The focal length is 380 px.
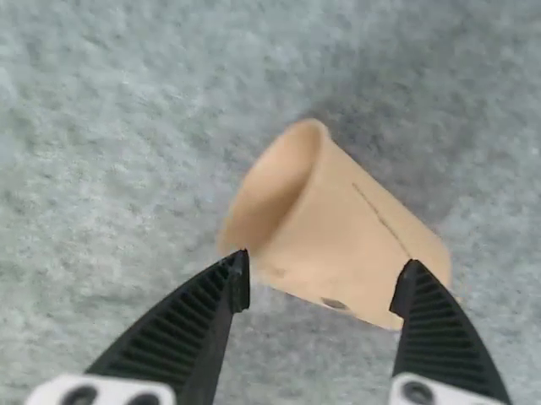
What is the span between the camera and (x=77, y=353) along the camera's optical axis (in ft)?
0.748

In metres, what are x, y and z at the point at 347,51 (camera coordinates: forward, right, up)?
(0.186, 0.034, 0.074)

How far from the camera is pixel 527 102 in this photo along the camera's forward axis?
198 mm

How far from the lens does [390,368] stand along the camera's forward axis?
242 mm

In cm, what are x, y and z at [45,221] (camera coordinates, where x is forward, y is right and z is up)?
(20.3, -12.4, -1.0)

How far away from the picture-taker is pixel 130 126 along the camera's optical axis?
7.52 inches

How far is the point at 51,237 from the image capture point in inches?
8.11

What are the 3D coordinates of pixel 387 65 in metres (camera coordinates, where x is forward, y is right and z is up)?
(0.188, 0.054, 0.068)

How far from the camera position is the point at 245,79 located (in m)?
0.187

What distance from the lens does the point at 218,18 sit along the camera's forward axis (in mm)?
178

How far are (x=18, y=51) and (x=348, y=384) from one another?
260mm

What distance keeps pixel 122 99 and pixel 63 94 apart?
0.091 feet

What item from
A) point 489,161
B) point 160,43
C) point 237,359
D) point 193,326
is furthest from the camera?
point 237,359

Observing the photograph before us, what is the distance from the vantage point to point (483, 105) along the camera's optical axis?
19.7 cm

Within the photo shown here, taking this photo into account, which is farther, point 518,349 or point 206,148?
point 518,349

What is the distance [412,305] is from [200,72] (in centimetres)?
14.3

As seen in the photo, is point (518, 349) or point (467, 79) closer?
point (467, 79)

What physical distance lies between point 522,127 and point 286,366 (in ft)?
0.627

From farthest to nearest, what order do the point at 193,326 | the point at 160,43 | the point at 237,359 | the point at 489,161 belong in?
the point at 237,359 > the point at 489,161 > the point at 160,43 > the point at 193,326

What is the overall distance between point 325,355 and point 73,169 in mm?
179

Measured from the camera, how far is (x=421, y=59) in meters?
0.188

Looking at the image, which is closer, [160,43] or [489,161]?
[160,43]

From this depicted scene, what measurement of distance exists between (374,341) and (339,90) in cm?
15.1
